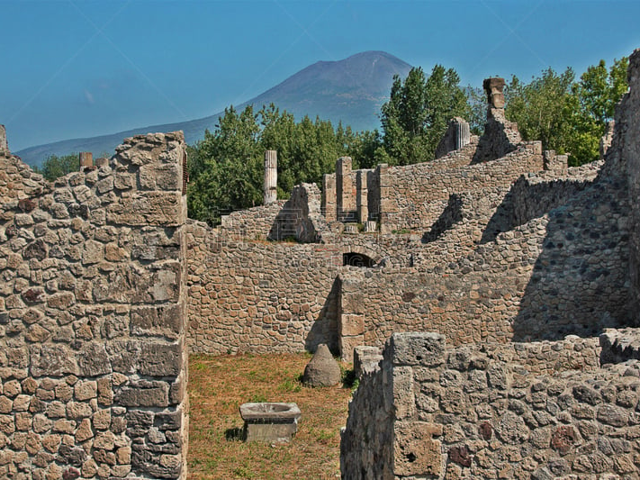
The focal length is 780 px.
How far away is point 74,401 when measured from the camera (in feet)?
21.9

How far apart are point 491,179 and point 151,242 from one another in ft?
60.7

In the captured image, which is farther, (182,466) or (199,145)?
(199,145)

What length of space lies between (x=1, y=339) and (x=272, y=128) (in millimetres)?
41492

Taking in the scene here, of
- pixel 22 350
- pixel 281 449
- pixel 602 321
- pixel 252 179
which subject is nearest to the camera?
pixel 22 350

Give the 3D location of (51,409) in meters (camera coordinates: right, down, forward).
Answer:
(-2.31, 1.46, 6.67)

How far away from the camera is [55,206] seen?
6699mm

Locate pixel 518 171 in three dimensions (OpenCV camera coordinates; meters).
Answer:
(5.99, -2.06, 23.57)

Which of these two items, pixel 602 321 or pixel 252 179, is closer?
pixel 602 321

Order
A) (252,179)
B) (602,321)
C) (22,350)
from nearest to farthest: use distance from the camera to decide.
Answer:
(22,350), (602,321), (252,179)

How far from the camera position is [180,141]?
22.6 ft

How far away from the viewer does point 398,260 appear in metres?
16.8

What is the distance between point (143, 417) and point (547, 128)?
3749 centimetres

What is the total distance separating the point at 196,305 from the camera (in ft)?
54.4

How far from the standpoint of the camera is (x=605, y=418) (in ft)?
19.3

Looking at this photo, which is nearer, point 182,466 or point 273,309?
point 182,466

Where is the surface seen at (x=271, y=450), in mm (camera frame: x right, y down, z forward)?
(-680, 2946, 10881)

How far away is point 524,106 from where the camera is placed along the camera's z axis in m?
44.1

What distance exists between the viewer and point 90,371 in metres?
6.65

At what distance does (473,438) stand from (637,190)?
937cm

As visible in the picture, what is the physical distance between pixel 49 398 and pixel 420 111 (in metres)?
44.0

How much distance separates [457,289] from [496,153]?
12333mm

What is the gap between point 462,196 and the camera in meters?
20.5
